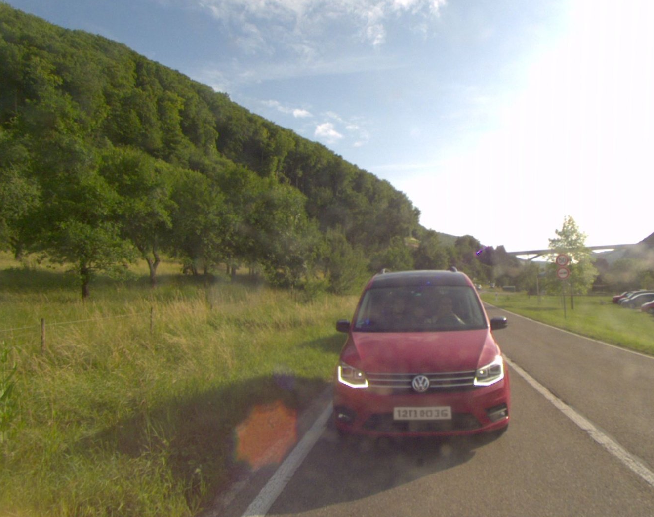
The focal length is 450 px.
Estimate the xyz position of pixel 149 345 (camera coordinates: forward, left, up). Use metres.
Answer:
(11.87, 4.20, -2.18)

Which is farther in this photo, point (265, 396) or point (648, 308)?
point (648, 308)

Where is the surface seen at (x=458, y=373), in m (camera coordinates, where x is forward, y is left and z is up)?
(3.89, -1.21, -1.05)

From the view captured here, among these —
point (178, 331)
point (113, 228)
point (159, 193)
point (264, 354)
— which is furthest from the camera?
point (159, 193)

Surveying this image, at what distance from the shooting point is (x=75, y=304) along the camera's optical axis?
1941cm

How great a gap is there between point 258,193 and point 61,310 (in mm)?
14542

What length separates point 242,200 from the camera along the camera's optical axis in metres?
29.6

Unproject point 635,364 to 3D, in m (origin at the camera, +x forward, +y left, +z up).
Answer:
(8.02, -6.28, -2.12)

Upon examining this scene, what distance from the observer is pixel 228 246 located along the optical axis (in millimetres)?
28640

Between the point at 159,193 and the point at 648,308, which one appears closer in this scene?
the point at 159,193

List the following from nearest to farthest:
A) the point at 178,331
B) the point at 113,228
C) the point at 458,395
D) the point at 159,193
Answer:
1. the point at 458,395
2. the point at 178,331
3. the point at 113,228
4. the point at 159,193

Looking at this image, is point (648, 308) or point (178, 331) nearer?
point (178, 331)

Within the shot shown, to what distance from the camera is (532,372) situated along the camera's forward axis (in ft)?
25.2

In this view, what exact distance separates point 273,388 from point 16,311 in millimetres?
15374

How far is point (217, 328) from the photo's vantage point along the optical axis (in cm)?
1539

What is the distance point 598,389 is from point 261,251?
24637 millimetres

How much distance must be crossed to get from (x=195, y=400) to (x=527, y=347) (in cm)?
835

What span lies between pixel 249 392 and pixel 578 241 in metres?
35.2

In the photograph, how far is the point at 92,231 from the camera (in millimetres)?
20837

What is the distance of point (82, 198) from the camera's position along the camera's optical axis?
20.9m

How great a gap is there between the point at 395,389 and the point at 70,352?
7.52m

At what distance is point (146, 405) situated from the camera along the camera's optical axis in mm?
6483

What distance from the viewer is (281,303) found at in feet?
74.6
